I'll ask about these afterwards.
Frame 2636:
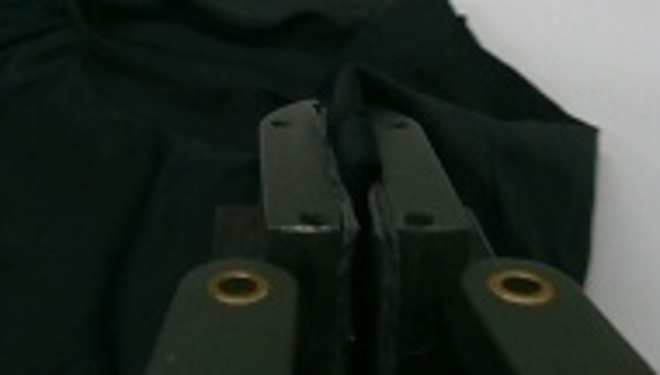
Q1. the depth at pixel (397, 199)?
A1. 8.4 cm

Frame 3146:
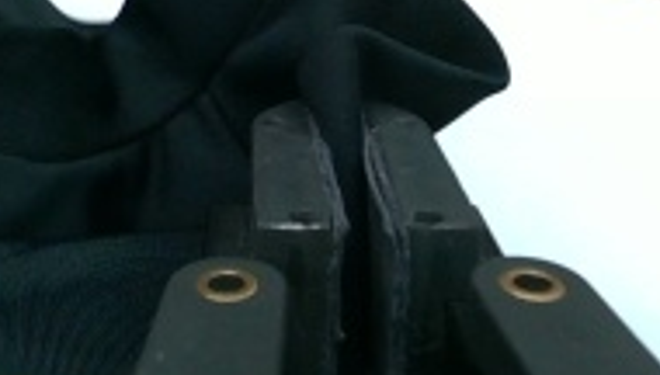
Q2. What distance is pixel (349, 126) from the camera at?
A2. 10.1 cm

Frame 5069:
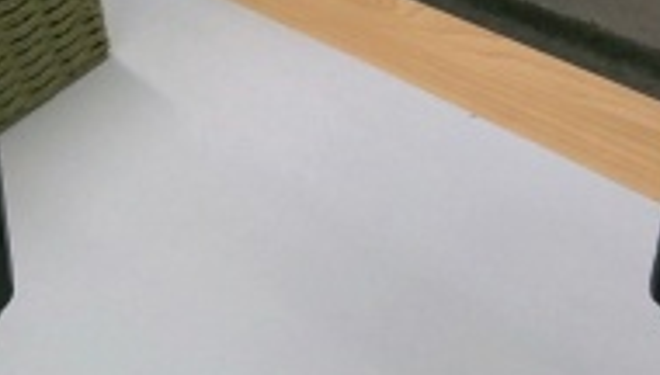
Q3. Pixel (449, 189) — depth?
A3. 39.2 cm

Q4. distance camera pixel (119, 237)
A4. 36.9 cm

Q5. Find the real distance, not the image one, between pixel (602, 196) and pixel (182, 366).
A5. 22.1 cm

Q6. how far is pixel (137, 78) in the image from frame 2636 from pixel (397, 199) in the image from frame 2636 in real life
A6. 16.6 cm

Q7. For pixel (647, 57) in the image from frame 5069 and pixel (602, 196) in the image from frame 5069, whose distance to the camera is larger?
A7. pixel (647, 57) in the image from frame 5069

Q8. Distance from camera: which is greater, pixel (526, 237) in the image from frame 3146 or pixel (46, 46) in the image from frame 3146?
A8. pixel (526, 237) in the image from frame 3146

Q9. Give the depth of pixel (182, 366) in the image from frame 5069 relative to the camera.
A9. 32.6 cm

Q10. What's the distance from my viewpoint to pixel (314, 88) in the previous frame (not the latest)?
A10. 11.1 cm

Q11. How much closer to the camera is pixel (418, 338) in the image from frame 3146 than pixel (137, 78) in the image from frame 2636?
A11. 15.1 cm

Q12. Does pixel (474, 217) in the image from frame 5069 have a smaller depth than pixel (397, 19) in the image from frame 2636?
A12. no

